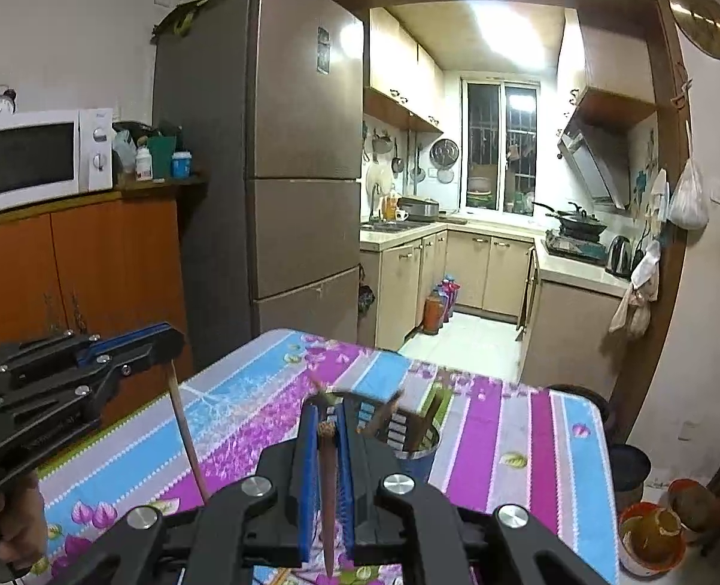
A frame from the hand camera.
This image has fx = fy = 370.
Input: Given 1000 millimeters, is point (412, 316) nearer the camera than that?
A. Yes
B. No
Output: B
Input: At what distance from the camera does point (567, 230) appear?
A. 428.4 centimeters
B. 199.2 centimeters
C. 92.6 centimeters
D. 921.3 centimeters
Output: B
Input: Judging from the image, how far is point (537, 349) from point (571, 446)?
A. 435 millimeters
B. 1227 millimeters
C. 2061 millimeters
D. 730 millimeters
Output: B
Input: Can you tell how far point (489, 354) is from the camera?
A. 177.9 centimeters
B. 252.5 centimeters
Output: B
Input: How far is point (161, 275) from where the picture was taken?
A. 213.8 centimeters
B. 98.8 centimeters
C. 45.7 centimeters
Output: B
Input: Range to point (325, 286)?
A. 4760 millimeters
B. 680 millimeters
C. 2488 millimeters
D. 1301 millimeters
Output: D
